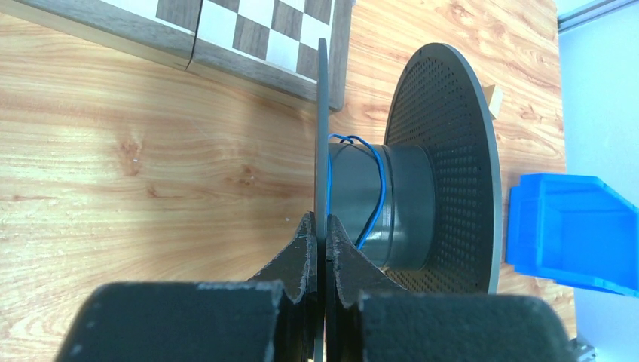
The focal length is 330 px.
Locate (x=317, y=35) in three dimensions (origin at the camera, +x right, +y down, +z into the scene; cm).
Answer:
(-0.8, -14.2, 31.1)

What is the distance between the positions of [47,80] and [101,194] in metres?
0.083

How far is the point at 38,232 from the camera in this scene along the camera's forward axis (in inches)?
8.16

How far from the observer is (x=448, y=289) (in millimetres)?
153

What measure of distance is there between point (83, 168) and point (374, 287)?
235 millimetres

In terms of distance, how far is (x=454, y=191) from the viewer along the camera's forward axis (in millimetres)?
153

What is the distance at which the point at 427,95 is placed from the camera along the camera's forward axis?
0.183m

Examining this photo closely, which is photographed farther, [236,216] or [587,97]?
[587,97]

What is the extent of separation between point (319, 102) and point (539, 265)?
475mm

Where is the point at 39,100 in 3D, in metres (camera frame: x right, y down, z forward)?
(-0.188, -0.055, 0.212)

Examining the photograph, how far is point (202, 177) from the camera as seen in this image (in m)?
0.266

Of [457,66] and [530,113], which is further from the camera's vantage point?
[530,113]

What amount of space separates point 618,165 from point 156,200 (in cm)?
85.0

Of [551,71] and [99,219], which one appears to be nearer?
[99,219]

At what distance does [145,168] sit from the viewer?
244mm

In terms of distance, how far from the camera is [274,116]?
0.307 meters

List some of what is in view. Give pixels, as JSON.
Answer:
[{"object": "thin blue cable", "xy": [383, 182]}]

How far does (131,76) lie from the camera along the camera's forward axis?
9.56 inches
